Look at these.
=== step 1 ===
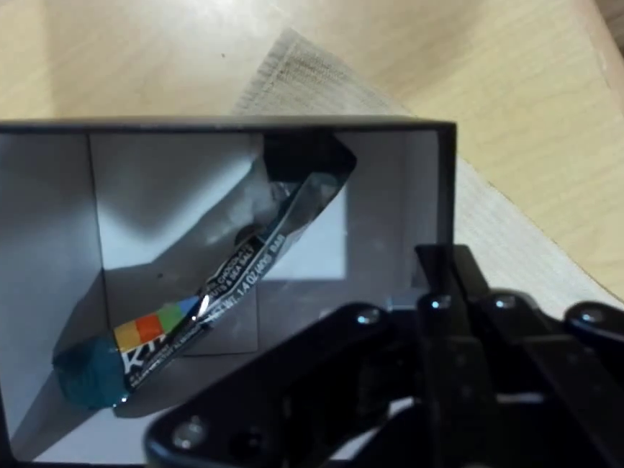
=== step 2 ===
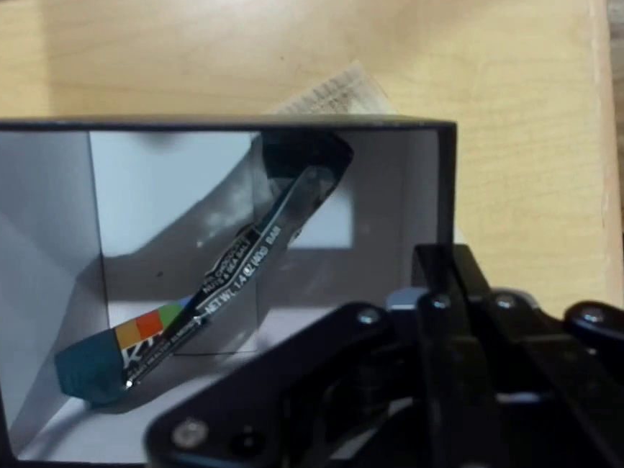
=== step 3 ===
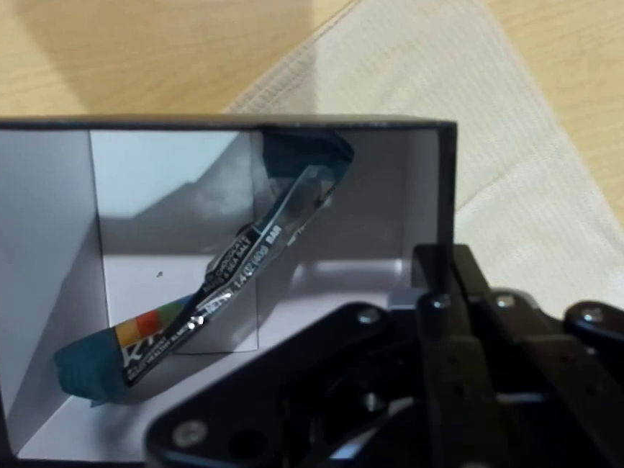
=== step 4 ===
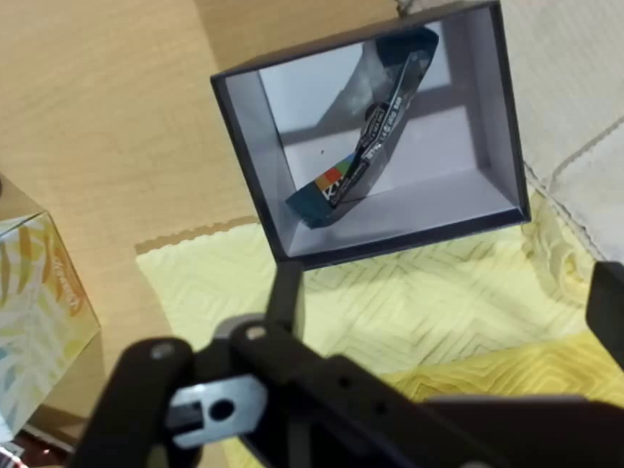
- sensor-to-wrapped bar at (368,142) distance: 34 cm
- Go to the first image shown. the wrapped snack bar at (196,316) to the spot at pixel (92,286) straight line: 7 cm
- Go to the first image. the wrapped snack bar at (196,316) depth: 21 cm
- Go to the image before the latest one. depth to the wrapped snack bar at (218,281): 21 cm
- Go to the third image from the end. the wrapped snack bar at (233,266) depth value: 21 cm
